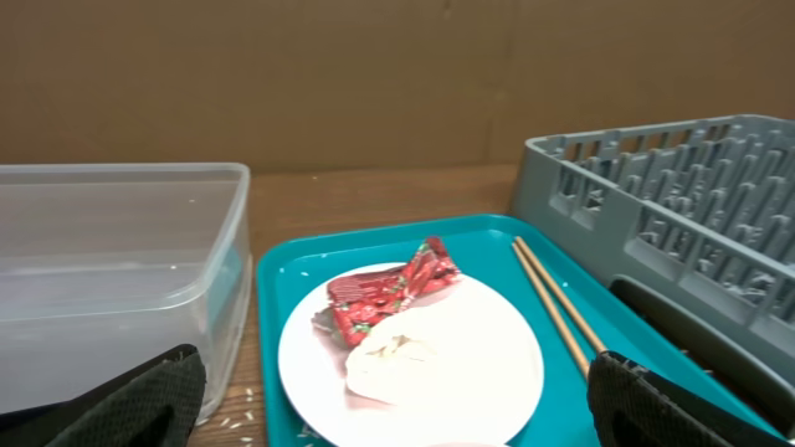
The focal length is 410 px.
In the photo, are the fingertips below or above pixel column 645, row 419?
Above.
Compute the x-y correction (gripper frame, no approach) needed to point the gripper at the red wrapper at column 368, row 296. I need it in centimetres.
Left by 2.3 cm, then down by 11.3 cm.
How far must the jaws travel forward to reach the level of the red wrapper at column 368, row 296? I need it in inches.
7.2 in.
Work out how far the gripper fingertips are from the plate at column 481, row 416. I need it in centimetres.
19.4 cm.
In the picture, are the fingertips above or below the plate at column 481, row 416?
Above.
